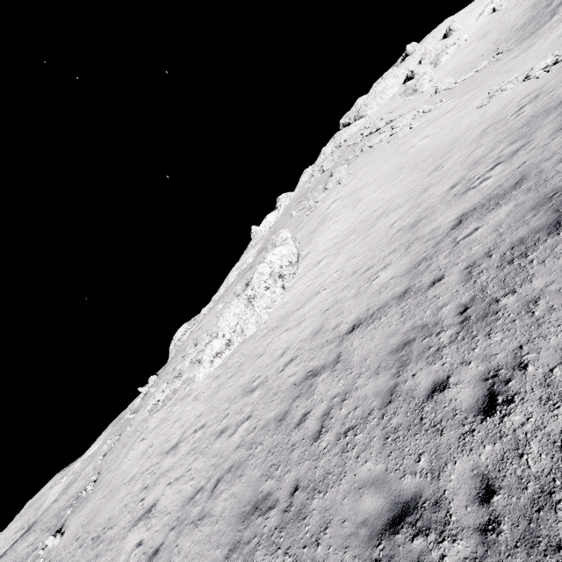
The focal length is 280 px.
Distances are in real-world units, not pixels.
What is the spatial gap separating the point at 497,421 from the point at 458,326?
2.61m

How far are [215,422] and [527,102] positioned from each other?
80.6ft

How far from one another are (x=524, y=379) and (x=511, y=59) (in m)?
37.4

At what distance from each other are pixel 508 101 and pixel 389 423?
23.7 m

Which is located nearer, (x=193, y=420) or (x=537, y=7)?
(x=193, y=420)

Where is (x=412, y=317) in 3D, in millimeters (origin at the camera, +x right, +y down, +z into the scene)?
(3810, 1058, 8156)

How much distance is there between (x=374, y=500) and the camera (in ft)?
15.8

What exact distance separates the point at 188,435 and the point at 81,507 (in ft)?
38.6

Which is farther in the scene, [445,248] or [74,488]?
[74,488]

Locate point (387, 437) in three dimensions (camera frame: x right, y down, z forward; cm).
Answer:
(213, 313, 561)

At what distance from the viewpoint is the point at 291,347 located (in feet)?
43.0

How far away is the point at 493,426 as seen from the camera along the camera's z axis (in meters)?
4.31

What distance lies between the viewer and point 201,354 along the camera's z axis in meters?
21.6

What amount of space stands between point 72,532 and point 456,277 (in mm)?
23967

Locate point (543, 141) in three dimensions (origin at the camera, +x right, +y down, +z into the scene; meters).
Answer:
(10.57, -5.61, 11.33)

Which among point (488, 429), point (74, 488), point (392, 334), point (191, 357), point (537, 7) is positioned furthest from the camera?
point (74, 488)

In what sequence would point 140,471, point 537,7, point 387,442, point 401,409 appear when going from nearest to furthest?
point 387,442, point 401,409, point 140,471, point 537,7

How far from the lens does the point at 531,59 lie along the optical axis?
76.0ft

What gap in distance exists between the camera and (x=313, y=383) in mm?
9469

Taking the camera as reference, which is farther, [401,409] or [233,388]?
[233,388]

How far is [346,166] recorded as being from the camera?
109 ft

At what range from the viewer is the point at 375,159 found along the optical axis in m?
28.7

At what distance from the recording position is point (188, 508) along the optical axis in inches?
369
